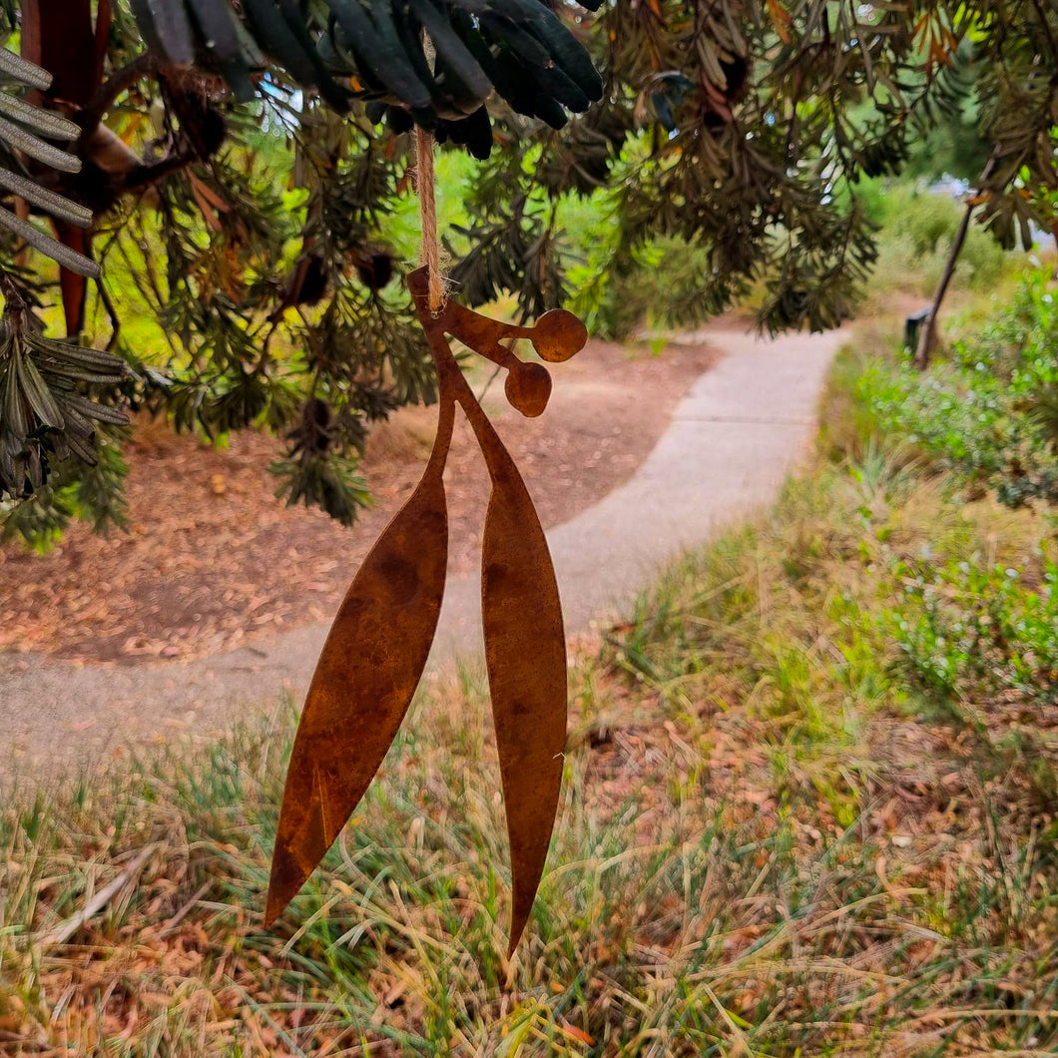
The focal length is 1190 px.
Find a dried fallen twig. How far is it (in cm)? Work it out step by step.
Location: (98, 900)
Edge pixels: (41, 945), (157, 845)
Span in pixels = √((157 − 41)² + (945 − 845)²) = 153 px
Actual span ≈ 20.0 cm
Depth = focal length × actual span / span in pixels = 1190 × 20.0 / 153 = 155.6 cm
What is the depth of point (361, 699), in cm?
88.9
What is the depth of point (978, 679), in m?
2.016
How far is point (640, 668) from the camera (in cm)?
233.6
